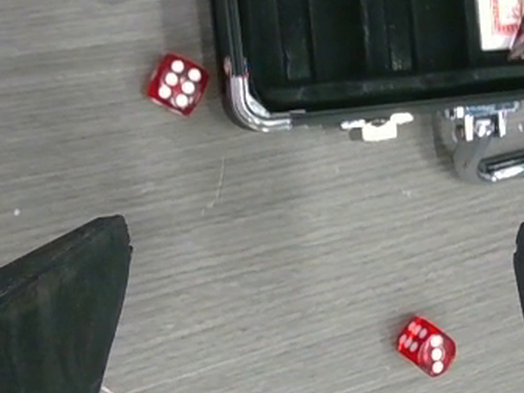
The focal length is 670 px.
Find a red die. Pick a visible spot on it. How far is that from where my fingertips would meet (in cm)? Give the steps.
Where the fingertips would meet: pixel (316, 232), depth ≈ 14.9 cm
Red die: pixel (425, 345), depth ≈ 27.3 cm
Forward = object depth - fingertip depth = 27.3 - 14.9 = 12.4 cm
Right of the fingertips ≈ 4.1 cm
Down from the fingertips ≈ 6.2 cm
Total distance = √(forward² + right² + down²) = √(12.4² + 4.1² + 6.2²) = 14.5 cm
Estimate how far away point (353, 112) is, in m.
0.237
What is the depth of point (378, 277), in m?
0.283
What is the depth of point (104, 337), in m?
0.133
